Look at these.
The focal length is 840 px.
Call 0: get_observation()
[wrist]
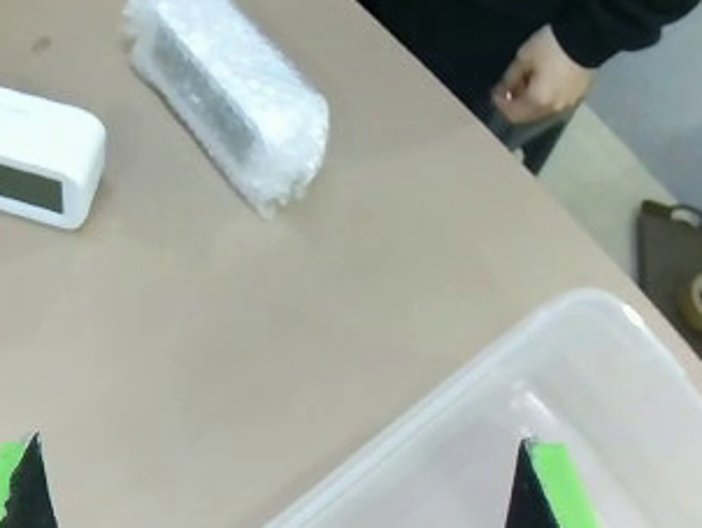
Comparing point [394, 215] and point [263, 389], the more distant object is point [394, 215].
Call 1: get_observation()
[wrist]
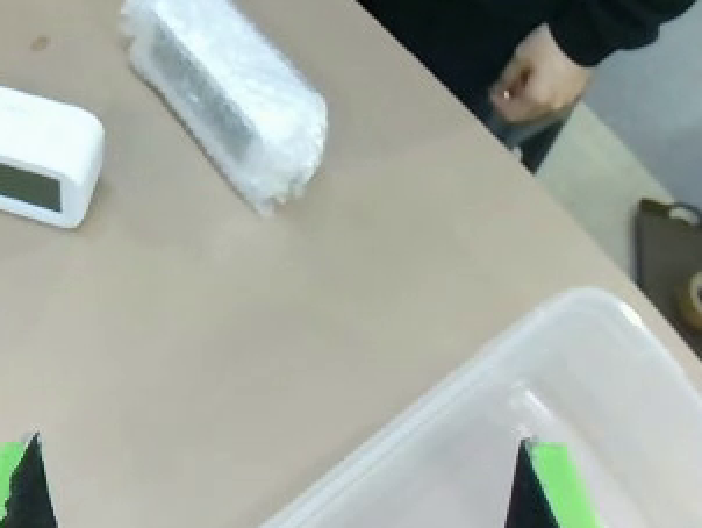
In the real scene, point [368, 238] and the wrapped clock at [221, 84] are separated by 14.7 cm, point to point.
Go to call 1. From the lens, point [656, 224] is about 181.5 cm away.
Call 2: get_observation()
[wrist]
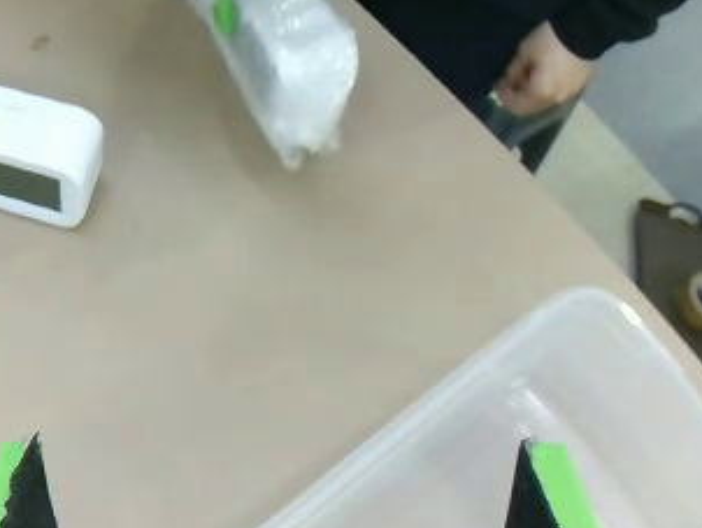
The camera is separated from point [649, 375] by 49.0 cm.
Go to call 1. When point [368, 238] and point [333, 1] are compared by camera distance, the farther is point [333, 1].
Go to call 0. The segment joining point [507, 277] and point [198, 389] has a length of 23.4 cm.
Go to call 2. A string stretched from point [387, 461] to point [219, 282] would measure 17.5 cm.
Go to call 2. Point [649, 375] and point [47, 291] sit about 37.4 cm from each other.
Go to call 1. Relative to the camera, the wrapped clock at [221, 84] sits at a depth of 51.8 cm.
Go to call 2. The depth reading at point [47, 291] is 50.4 cm.
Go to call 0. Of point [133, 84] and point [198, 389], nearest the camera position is point [198, 389].
